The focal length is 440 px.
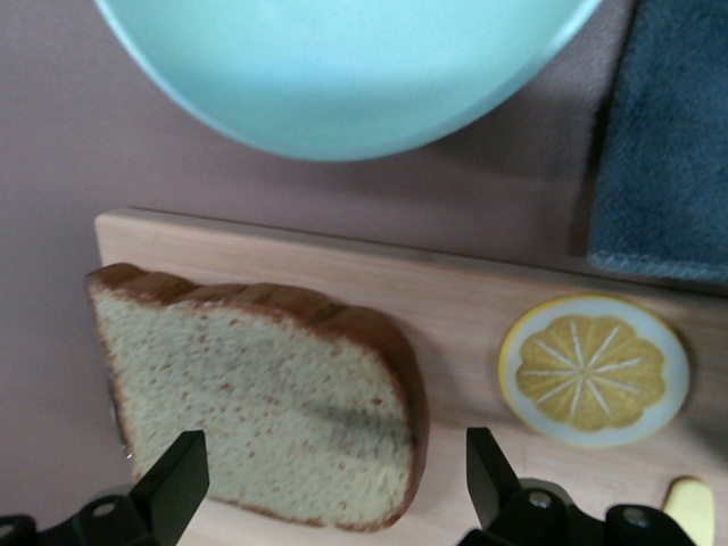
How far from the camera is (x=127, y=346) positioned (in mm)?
189

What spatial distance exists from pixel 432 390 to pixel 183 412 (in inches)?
4.35

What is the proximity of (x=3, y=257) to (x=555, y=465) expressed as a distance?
0.282m

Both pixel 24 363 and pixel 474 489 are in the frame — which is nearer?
pixel 474 489

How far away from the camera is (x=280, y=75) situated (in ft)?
0.431

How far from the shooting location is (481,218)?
6.08 inches

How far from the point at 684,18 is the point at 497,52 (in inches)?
2.18

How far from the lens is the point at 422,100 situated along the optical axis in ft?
0.379

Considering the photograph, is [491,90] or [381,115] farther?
[381,115]

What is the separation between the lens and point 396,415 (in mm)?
160

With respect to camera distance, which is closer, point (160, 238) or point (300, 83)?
point (300, 83)

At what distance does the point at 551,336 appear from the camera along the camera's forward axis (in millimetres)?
148

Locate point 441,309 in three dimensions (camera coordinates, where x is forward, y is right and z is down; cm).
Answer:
(16.0, 2.7, 1.3)

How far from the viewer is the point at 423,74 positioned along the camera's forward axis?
0.123 m

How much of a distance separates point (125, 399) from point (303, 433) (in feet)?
0.293

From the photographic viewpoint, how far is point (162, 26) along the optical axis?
0.393 ft

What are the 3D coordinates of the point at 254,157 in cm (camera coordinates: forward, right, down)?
(17.1, -4.4, -4.6)
